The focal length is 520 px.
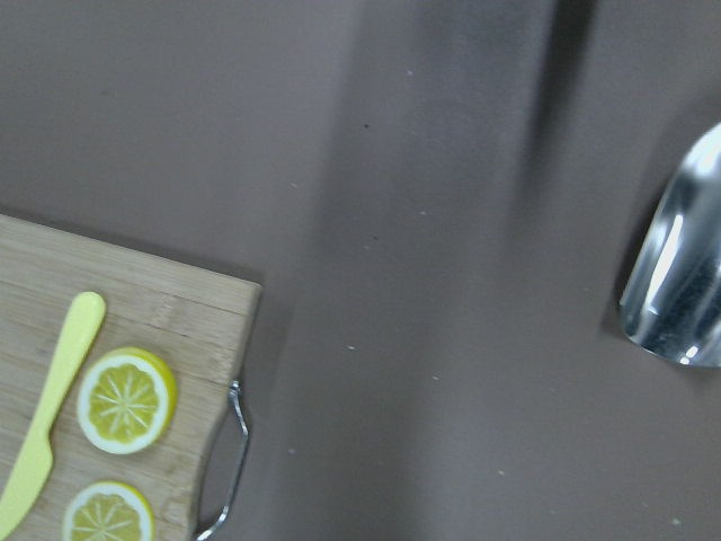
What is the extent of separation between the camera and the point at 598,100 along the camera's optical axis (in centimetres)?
32.0

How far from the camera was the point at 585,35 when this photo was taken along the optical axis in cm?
32.4

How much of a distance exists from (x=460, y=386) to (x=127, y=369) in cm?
20.1

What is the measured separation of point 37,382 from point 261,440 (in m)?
0.15

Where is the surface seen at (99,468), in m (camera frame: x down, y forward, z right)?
(0.125, 0.325, -0.164)

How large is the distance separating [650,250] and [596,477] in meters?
0.14

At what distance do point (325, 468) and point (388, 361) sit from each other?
0.08 meters

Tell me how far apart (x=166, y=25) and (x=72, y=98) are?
0.272ft

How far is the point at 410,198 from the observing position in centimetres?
33.1

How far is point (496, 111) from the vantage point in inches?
12.89

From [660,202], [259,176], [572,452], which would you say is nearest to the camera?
[660,202]

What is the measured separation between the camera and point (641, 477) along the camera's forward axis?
0.31m

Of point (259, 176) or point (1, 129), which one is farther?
point (1, 129)

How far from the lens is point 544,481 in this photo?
12.30 inches

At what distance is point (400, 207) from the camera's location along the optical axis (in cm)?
33.1

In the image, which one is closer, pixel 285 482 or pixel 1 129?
pixel 285 482

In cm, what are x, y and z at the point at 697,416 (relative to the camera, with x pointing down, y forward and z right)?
(8.7, 30.4, 19.7)

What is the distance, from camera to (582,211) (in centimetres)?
31.8

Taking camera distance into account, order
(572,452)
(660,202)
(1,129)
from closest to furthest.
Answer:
(660,202) < (572,452) < (1,129)

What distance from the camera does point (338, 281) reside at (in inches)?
13.12

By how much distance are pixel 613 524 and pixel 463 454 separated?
0.311 ft

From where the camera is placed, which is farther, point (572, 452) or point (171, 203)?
point (171, 203)

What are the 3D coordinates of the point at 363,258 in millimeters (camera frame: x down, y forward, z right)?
(-6, 332, 1)
